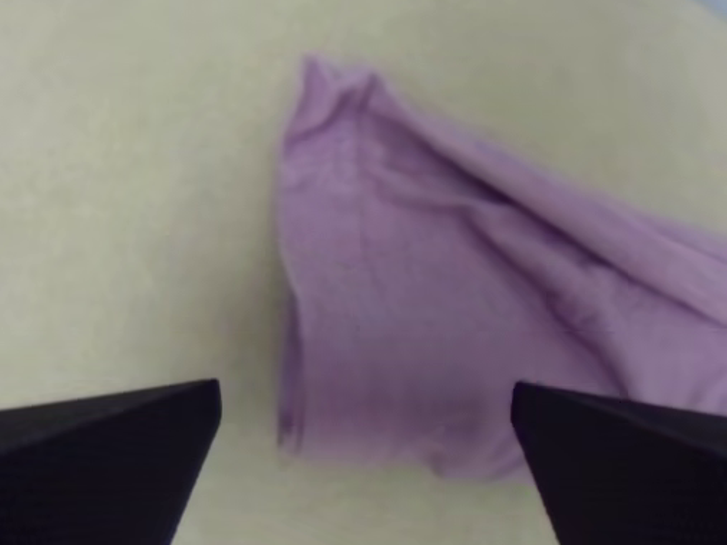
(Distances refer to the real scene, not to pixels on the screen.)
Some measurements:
[request] How far is it from the spot at pixel (x=621, y=35) over to the spot at pixel (x=331, y=280)? Spell it out.
[reply] One hundred eighty-seven millimetres.
[request] quick check: the spot at pixel (x=69, y=343) or the spot at pixel (x=678, y=423) closer to cam?
[reply] The spot at pixel (x=678, y=423).
[request] Please report the distance between the lens and the spot at pixel (x=621, y=35). Spell it out.
[reply] Two hundred millimetres.
[request] Tell me the distance from the viewpoint to the spot at pixel (x=473, y=445). Spell it out.
[reply] One hundred sixty-five millimetres.
[request] which of the spot at pixel (x=63, y=531) and the spot at pixel (x=331, y=280) does the camera see from farther away
[reply] The spot at pixel (x=331, y=280).
[request] The spot at pixel (x=331, y=253) is how far from the camera? Spell it out.
[reply] One hundred fifty-nine millimetres.
